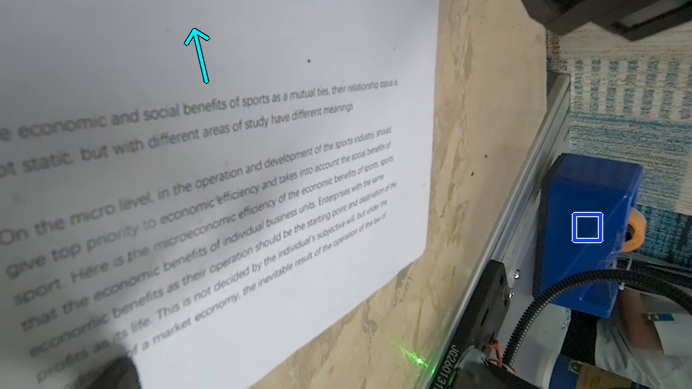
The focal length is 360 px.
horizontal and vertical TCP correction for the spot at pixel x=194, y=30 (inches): left by 1.0 / up by 3.1
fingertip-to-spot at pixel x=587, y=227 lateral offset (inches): right by 10.8
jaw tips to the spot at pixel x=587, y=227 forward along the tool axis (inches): 8.7
